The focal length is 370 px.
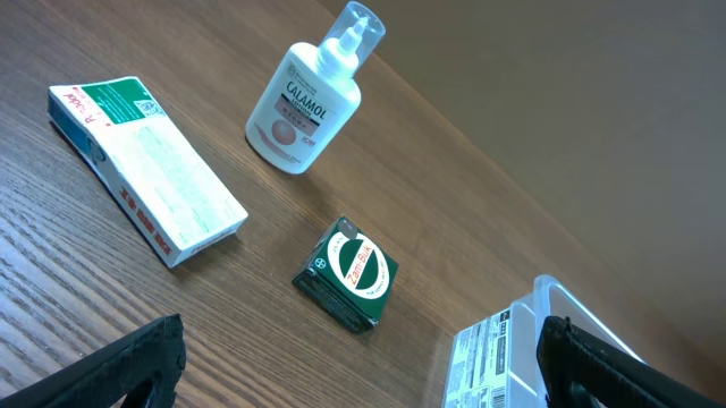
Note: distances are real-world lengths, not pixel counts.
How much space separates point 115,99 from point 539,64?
1.717ft

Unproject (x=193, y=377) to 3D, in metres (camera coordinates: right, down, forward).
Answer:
(-0.088, 0.089, 0.189)

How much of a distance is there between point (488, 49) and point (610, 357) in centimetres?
54.5

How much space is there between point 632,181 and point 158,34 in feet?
2.208

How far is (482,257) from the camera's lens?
430mm

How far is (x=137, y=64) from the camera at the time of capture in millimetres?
282

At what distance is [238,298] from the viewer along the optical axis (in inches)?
8.92

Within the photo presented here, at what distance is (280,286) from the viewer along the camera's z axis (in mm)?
249

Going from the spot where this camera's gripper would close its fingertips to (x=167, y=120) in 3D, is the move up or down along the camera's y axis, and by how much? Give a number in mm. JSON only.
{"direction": "up", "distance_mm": 87}

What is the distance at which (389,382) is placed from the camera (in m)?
0.258

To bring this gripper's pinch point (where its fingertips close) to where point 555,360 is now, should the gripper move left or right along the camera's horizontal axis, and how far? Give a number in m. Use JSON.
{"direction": "right", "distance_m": 0.047}

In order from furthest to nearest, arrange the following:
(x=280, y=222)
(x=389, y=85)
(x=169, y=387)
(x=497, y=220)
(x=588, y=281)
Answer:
(x=588, y=281) → (x=389, y=85) → (x=497, y=220) → (x=280, y=222) → (x=169, y=387)

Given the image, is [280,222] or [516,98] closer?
[280,222]

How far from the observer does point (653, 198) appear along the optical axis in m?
0.589

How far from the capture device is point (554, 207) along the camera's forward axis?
0.648 m

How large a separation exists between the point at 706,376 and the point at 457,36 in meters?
0.763

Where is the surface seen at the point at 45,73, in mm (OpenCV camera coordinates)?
(-203, -84, 233)

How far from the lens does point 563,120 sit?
0.560 metres

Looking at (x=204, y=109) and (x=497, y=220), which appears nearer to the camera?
(x=204, y=109)

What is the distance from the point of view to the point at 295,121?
0.273 m

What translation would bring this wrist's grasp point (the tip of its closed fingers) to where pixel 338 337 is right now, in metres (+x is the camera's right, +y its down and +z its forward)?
(-0.016, 0.058, 0.159)

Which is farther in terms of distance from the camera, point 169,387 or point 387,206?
point 387,206

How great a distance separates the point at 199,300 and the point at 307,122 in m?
0.141

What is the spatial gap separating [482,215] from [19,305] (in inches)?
17.87

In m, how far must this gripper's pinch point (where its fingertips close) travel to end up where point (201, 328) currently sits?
0.145

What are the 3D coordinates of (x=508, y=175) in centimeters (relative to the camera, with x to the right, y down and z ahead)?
(25.1, -5.2, 63.6)

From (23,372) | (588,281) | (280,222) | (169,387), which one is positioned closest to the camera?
(169,387)
